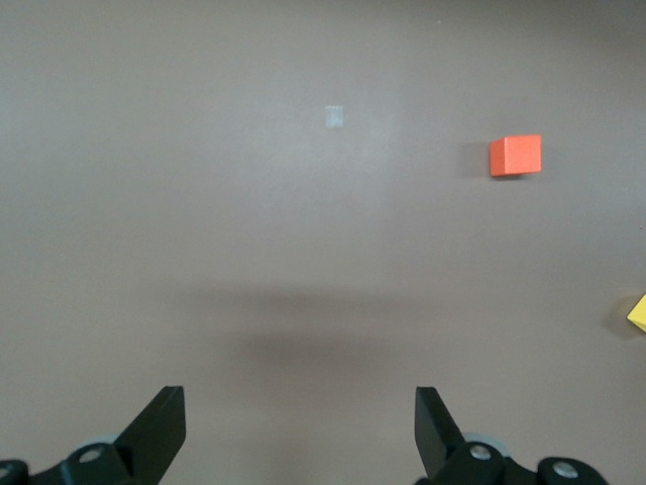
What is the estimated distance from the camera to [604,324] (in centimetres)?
60.1

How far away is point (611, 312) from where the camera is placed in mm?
599

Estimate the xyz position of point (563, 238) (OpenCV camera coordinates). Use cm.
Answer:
(35.8, -1.2, 58.5)

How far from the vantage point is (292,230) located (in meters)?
0.576

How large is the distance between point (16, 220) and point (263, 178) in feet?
1.207

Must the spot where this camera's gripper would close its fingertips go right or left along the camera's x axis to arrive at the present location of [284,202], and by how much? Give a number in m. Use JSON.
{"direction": "left", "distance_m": 0.051}

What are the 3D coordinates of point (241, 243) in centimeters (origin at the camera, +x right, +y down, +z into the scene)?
(-12.5, -0.6, 57.7)

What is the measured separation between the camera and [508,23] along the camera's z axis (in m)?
0.549

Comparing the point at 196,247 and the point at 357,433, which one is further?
the point at 357,433

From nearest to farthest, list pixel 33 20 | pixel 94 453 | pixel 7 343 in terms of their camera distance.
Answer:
pixel 94 453, pixel 33 20, pixel 7 343

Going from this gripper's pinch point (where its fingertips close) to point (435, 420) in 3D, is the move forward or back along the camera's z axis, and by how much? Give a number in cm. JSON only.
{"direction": "back", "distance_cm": 4.2}

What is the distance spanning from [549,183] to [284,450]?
0.576 meters

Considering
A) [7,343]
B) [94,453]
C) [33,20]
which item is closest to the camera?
[94,453]

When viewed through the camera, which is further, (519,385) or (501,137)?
(519,385)

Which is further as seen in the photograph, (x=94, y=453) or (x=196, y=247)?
(x=196, y=247)

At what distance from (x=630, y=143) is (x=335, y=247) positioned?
0.460 m

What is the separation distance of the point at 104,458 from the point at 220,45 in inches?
22.23

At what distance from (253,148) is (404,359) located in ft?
1.274

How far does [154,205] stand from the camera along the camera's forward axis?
568 millimetres

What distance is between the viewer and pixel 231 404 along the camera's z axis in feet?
1.982

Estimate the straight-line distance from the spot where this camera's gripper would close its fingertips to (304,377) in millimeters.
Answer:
459

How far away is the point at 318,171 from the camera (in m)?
0.567

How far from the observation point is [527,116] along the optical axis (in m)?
0.564

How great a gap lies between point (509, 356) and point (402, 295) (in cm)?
19.6

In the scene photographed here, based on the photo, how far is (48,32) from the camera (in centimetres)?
53.9

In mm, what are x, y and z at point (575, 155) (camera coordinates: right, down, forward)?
(368, -135, 571)

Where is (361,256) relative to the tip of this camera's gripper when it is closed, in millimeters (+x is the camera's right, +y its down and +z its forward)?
(63, -49, 418)
